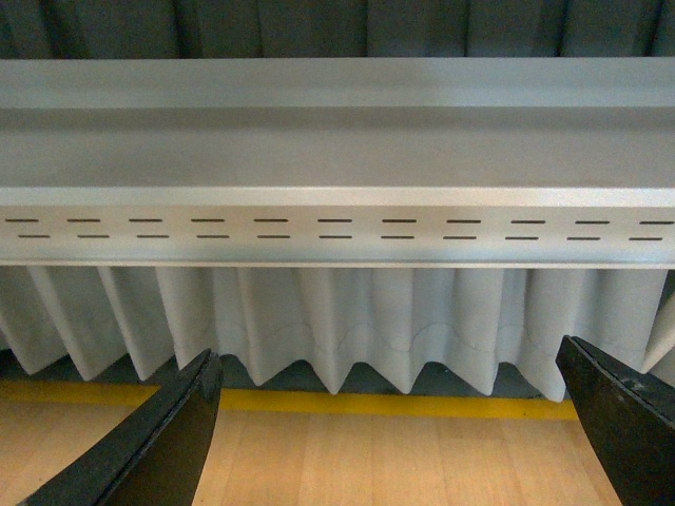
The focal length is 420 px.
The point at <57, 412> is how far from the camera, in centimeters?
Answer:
The depth is 76.7 cm.
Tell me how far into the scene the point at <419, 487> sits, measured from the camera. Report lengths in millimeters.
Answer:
Somewhere near 680 mm.
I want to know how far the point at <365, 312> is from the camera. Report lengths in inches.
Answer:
I'd say 32.0 in.
